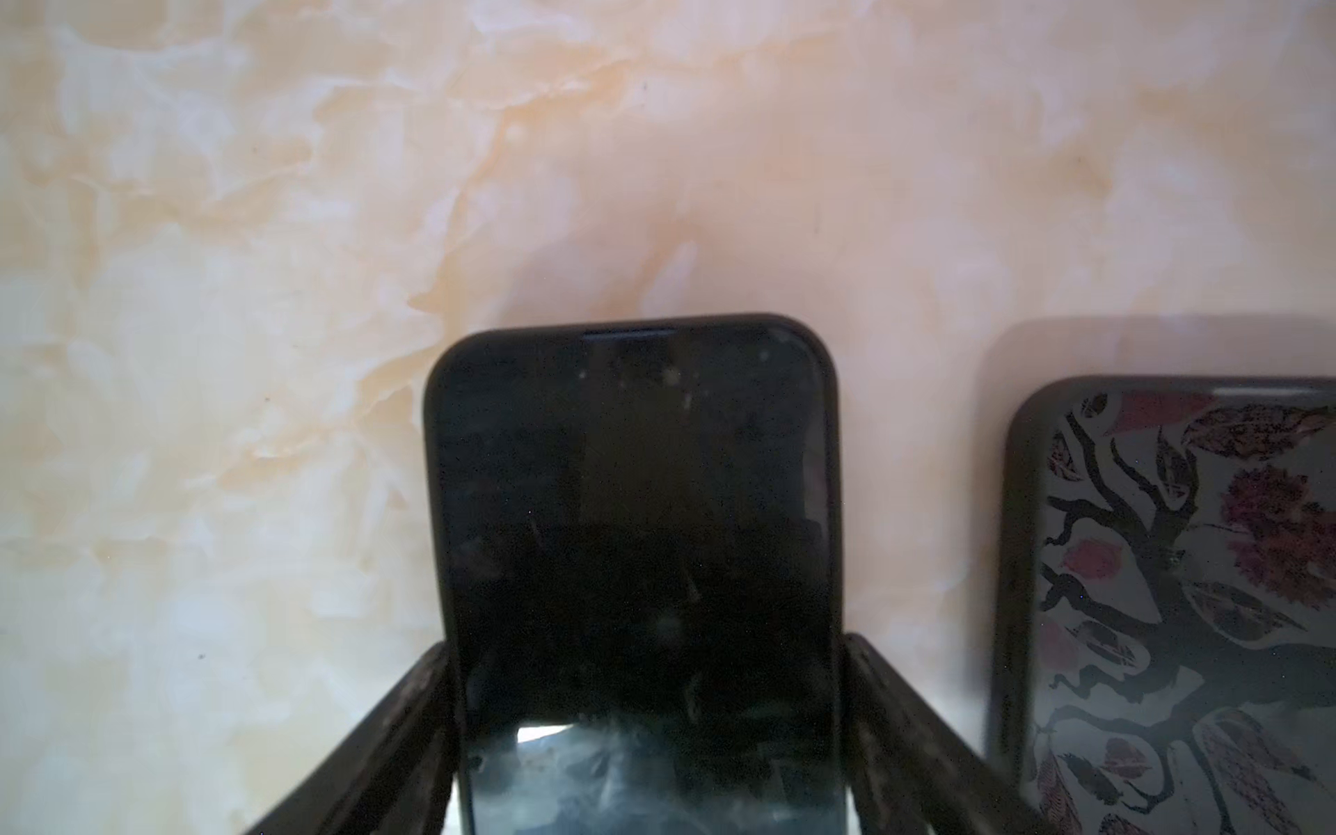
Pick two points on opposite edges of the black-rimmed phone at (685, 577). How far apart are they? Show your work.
Physical size ≈ 7.3 cm
Edges: (439, 584), (840, 573)
Size in pixels = sqrt((840 - 439)^2 + (584 - 573)^2) = 401 px
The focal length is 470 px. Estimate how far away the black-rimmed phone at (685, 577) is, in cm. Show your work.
Distance from the camera = focal length * physical size / size in pixels = 470 * 7.3 / 401 = 8.6 cm
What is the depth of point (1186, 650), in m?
0.09
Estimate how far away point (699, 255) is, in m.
0.10
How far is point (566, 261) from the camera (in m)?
0.10
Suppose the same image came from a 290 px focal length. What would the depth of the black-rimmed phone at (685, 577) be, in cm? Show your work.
Distance from the camera = focal length * physical size / size in pixels = 290 * 7.3 / 401 = 5.3 cm
